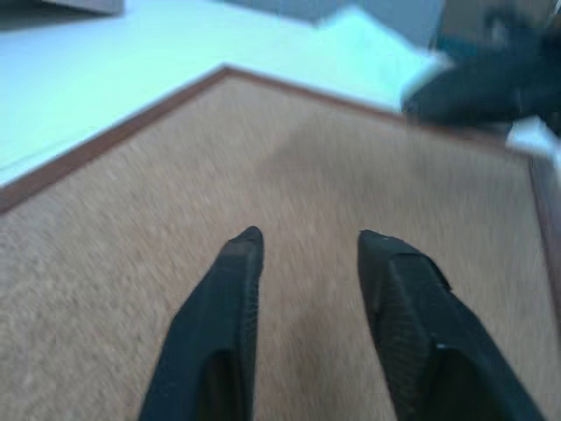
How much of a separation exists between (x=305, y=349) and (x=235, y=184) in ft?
0.373

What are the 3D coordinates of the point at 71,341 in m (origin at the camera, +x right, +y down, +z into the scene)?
(-0.081, 0.049, 0.130)

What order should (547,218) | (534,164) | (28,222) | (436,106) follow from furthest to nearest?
(534,164) → (547,218) → (28,222) → (436,106)

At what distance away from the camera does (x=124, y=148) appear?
0.766 feet

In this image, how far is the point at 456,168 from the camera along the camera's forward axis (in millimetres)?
260

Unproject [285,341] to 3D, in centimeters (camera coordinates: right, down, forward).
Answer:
(0.2, 5.2, 14.0)

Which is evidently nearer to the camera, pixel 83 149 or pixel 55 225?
pixel 55 225

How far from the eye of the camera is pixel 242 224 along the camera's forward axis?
7.47 inches

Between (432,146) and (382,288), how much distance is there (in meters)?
0.244

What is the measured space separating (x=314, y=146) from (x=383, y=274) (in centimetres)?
19.7

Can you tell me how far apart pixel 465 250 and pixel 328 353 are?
107 millimetres

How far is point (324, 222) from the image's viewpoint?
19.8 centimetres

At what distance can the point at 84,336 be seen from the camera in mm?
132

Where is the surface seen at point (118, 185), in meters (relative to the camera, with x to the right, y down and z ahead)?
(-0.097, -0.017, 0.203)

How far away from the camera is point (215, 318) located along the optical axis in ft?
0.205

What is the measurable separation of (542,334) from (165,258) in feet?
0.588

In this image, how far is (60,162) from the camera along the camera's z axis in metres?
0.214

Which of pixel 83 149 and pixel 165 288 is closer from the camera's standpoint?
pixel 165 288

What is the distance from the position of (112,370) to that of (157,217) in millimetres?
84

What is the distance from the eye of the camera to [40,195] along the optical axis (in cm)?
18.9

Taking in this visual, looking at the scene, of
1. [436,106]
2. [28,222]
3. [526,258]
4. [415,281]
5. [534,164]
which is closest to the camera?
[415,281]

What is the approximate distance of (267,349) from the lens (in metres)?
0.137

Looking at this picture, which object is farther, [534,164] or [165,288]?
[534,164]
